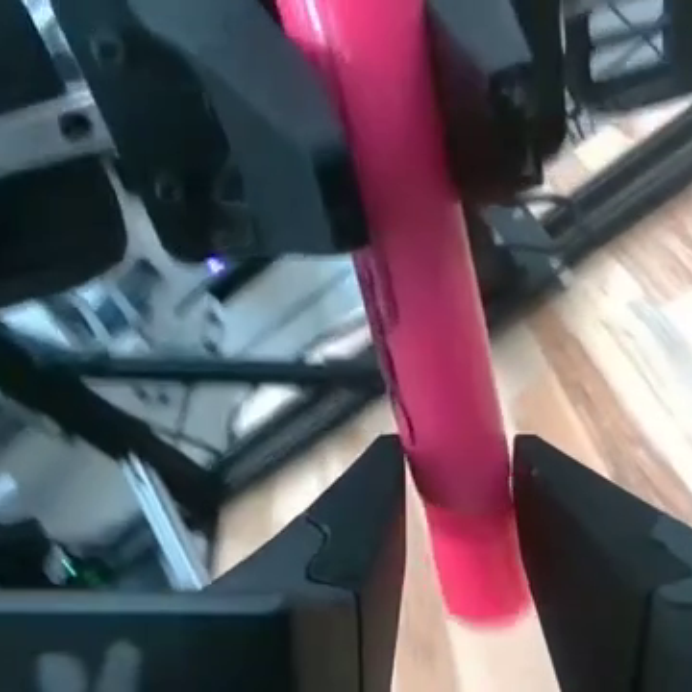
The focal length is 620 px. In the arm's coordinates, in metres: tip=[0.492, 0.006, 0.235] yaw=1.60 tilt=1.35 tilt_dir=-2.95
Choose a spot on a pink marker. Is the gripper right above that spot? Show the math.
Pink marker: at (360, 37)
Spot straight below the gripper: (459, 454)
Gap right in the picture ≈ 0.025 m (measured parallel to the ground, though from here the point appears left of the landing spot)
Gap up in the picture ≈ 0.006 m
Picture right, in the arm's axes = (cos(yaw), sin(yaw)) = (cos(1.60), sin(1.60)) = (-0.029, 1.000)
Picture up, in the arm's axes = (-sin(yaw), cos(yaw)) = (-1.000, -0.029)
Move = gap right * picture right + gap up * picture up = 0.025 * (-0.029, 1.000) + 0.006 * (-1.000, -0.029) = (-0.007, 0.025) m
Goal = tip + move = (0.492, 0.006) + (-0.007, 0.025) = (0.485, 0.031) m
Length of the move = sqrt((-0.007)^2 + 0.025^2) = 0.026 m
Lined up (within 0.02 m)? 0.026 >= 0.02, so no
